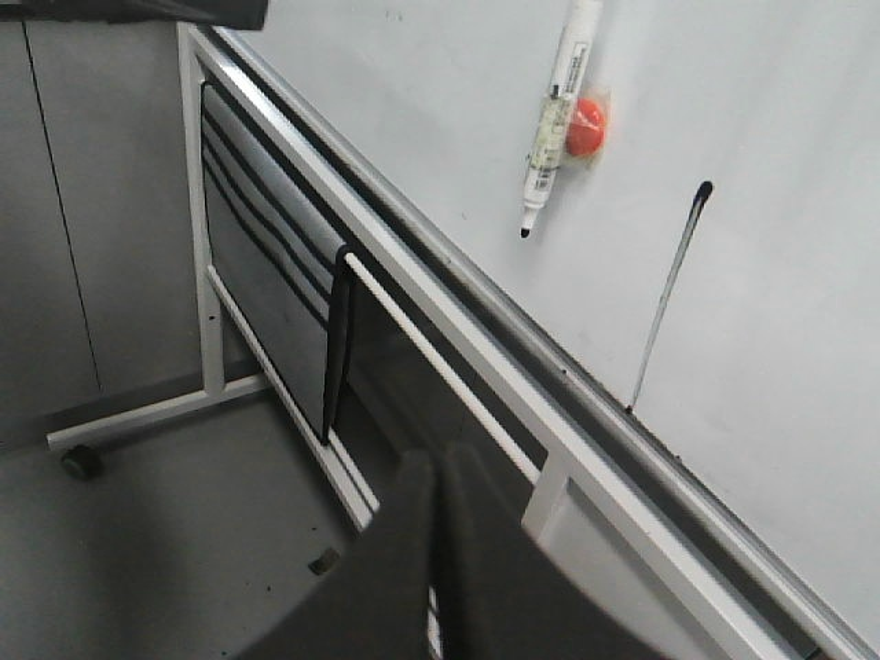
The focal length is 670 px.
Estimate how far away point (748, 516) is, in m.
0.318
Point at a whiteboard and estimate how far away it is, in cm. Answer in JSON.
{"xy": [734, 95], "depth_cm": 27.4}
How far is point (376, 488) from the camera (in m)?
0.750
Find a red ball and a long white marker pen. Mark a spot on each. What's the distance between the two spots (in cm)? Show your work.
Red ball: at (585, 138), depth ≈ 33.8 cm
Long white marker pen: at (579, 35), depth ≈ 32.8 cm
Difference across the image ≈ 4.7 cm
Depth difference = 33.8 − 32.8 = 1.0 cm
Straight-line distance = √(difference across the image² + depth difference²) = √(4.7² + 1.0²) = 4.8 cm
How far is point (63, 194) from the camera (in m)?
0.915
